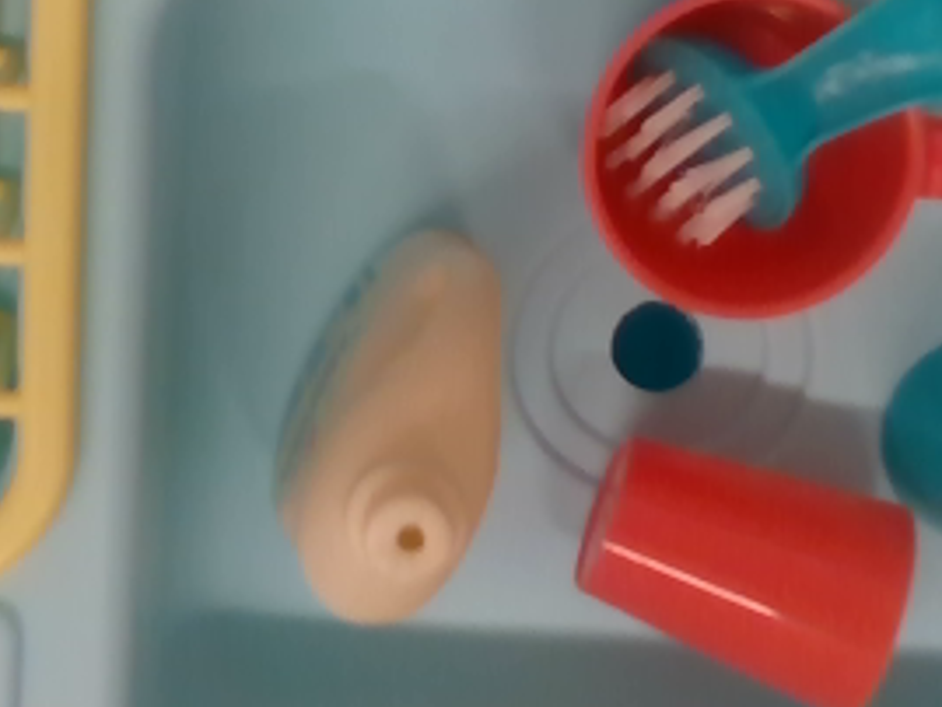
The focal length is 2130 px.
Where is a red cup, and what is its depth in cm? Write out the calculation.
Pixel: (772, 572)
Edge pixels: (585, 530), (901, 621)
Apparent span = sqrt((901 - 585)^2 + (621 - 530)^2) = 329 px
Real span ≈ 5.8 cm
Distance = focal length * real span / apparent span = 2130 * 5.8 / 329 = 37.6 cm
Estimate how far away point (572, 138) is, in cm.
40.6
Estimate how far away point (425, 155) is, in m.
0.405
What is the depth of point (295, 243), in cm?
40.7
